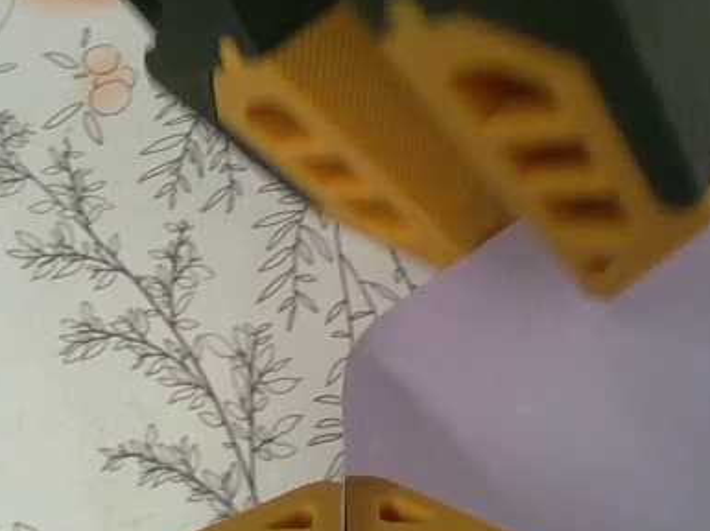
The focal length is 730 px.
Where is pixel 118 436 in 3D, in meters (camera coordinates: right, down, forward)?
(-0.043, 0.031, 0.133)

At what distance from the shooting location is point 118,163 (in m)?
0.153

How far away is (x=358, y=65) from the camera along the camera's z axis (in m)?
0.099

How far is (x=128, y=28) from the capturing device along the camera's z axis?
16.6 centimetres

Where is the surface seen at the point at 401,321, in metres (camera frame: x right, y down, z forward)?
(0.009, 0.010, 0.137)

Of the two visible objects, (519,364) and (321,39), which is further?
(519,364)

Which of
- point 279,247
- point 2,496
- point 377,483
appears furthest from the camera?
point 279,247

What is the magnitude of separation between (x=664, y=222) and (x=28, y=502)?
0.373 feet

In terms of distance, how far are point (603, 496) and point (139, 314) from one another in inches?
3.60

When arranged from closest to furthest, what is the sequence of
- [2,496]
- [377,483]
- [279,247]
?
[377,483], [2,496], [279,247]

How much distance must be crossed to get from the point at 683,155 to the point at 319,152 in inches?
2.04

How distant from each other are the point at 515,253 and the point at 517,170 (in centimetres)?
4.7

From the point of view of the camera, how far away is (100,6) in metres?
0.168

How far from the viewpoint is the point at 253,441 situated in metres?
0.134

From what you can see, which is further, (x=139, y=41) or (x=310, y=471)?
(x=139, y=41)

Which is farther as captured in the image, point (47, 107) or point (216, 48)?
point (47, 107)

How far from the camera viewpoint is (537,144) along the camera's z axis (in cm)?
8.6

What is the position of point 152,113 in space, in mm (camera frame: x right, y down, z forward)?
(-45, -33, 158)

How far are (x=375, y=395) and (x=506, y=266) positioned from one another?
34mm

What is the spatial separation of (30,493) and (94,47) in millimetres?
97

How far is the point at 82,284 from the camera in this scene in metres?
0.143

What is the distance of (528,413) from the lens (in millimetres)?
129

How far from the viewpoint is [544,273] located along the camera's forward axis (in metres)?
0.131
